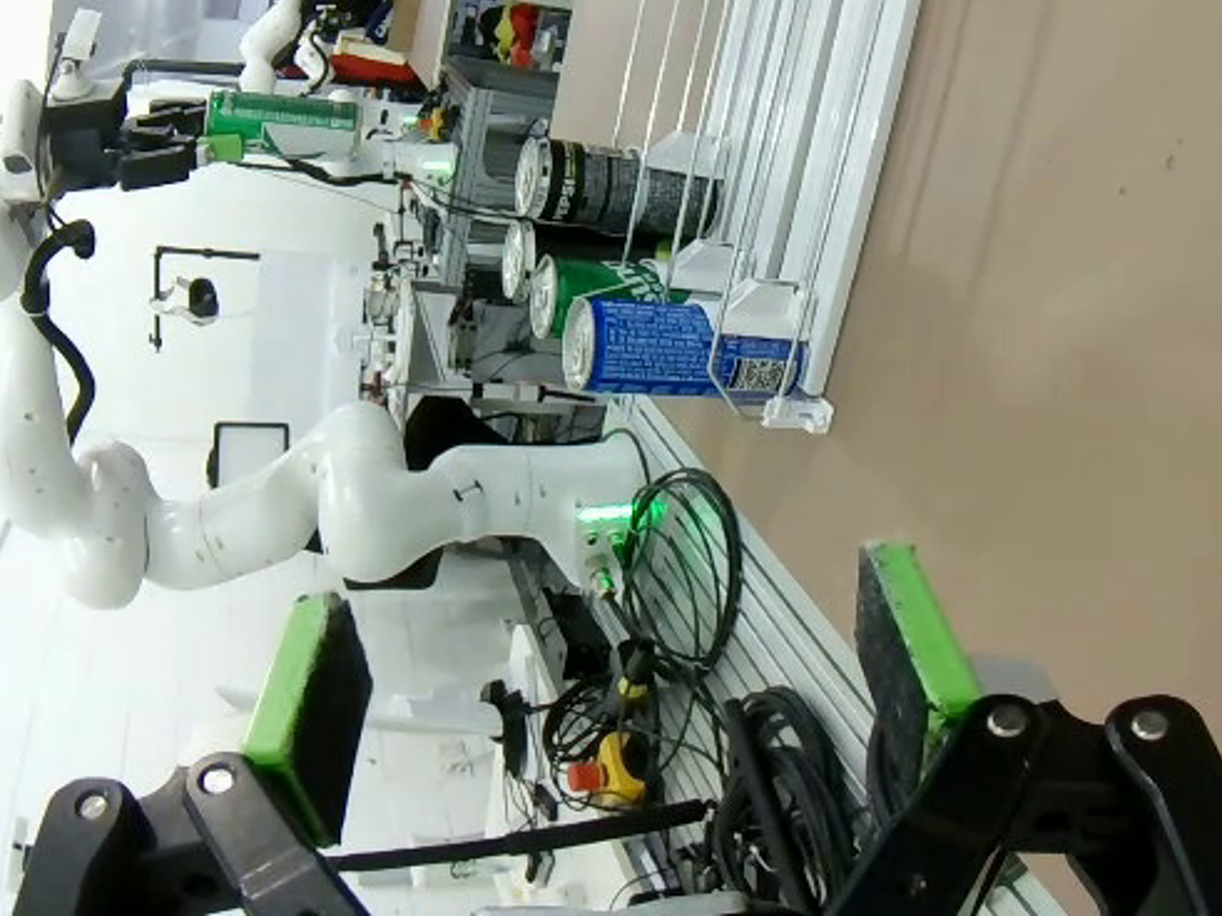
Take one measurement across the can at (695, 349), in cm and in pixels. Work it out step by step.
Physical size ≈ 13.9 cm
Opposite edges: (563, 342), (804, 355)
Size in the image = √((804 − 563)² + (355 − 342)²) = 241 px
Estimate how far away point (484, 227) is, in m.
2.95
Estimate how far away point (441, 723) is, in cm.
106.9
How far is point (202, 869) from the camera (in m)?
0.08
